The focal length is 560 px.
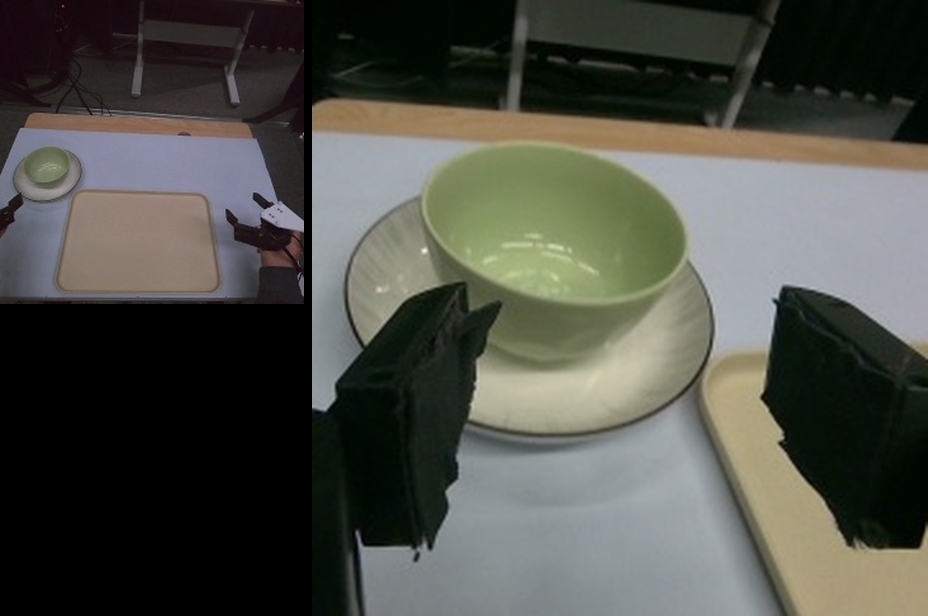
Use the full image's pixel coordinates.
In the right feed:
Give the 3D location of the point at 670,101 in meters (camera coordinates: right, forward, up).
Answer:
(0.178, 2.065, 0.758)

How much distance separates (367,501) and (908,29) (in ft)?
9.34

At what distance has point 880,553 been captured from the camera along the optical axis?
25.0cm

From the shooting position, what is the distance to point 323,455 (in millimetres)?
61

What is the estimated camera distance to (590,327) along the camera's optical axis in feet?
0.75

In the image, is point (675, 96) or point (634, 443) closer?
point (634, 443)

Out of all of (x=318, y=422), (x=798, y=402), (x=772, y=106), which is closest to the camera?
(x=318, y=422)

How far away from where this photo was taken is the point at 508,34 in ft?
5.95

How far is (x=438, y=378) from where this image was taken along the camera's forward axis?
0.08 m

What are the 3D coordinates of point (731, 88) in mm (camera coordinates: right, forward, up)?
(363, 1870, 723)

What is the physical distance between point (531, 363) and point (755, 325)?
0.14 metres

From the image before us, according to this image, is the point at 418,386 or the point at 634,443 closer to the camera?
the point at 418,386

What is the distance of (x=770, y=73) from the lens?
236.5 cm

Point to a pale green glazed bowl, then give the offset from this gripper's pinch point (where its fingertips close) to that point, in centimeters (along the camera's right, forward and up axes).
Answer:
[559,244], offset (-3.4, 20.0, 4.3)

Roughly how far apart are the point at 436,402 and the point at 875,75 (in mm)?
2850

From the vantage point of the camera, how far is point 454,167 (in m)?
0.26

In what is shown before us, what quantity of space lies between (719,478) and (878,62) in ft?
8.78

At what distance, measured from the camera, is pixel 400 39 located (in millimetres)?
1524
